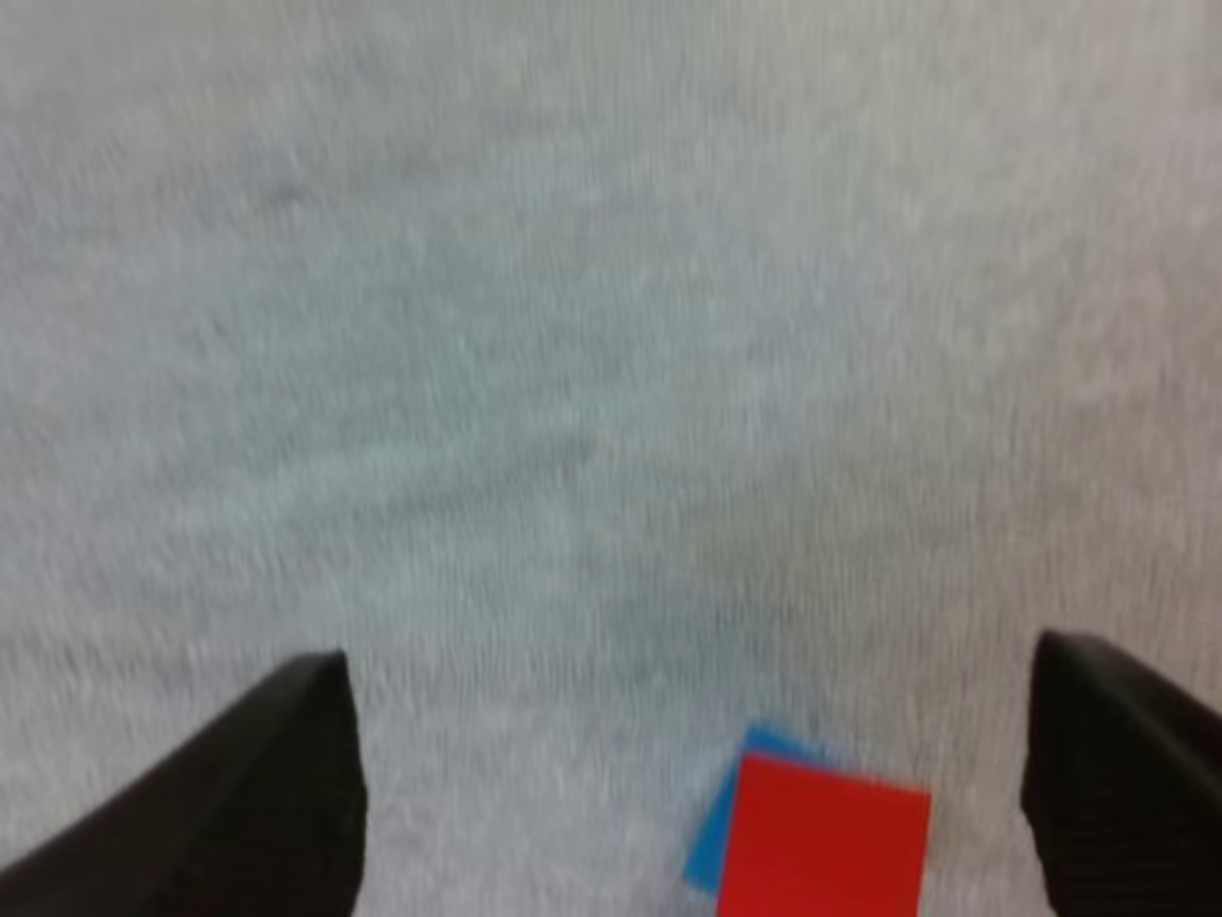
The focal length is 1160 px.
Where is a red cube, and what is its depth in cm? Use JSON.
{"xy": [823, 854], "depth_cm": 23.6}
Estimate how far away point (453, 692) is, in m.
0.325
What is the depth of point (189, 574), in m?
0.339
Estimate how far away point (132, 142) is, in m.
0.375
